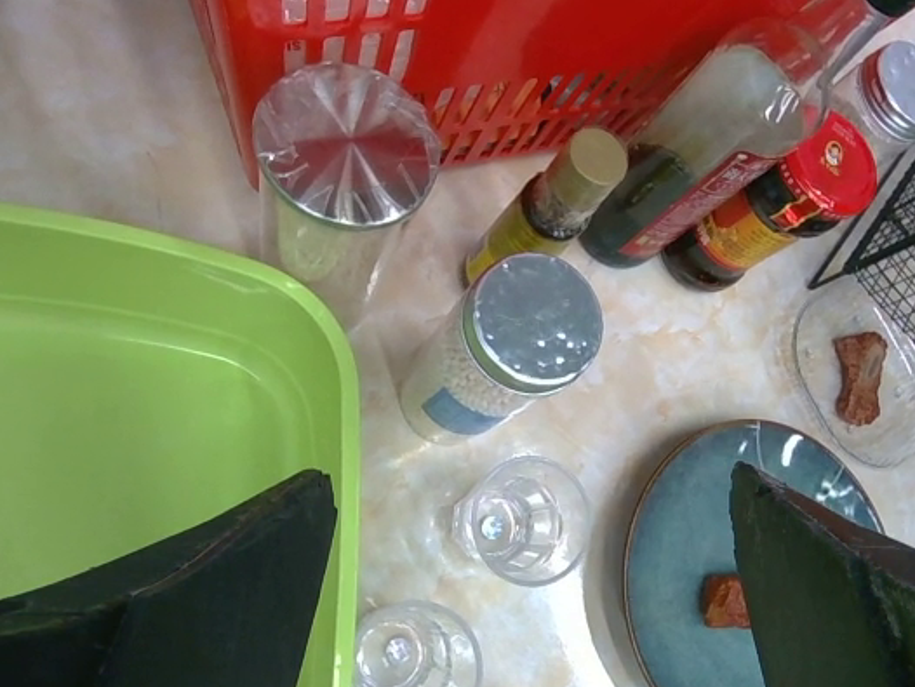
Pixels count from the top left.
Is the metal lid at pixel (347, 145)'s center x pixel coordinate less than the gold-collared bottle at pixel (559, 200)'s?
Yes.
Suppose the metal lid was accidentally set down in the red-lidded jar's spot. To return it, should it go left or right in this view?
Left.
Which direction, left or right, would the gold-collared bottle at pixel (559, 200) need to go to end up on the other side of the red-lidded jar as seen by the camera?
Right.
If this photo were placed immediately to the left of another photo, would the lime-green tray at pixel (150, 378) be closer to the join than to this photo's outer edge?
No.
